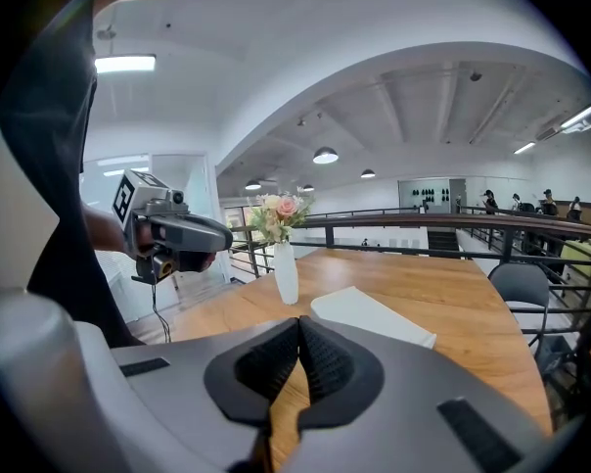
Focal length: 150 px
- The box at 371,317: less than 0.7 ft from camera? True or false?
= false
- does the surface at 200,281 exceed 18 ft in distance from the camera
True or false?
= false
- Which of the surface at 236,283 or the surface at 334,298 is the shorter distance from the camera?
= surface at 334,298
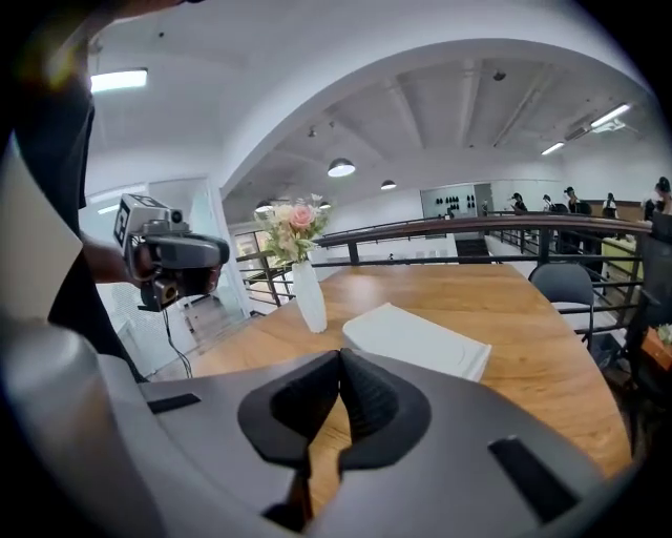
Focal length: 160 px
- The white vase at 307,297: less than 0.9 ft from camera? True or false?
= false
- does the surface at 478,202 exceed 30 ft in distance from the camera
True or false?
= false
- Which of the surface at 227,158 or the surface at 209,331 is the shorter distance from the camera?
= surface at 227,158
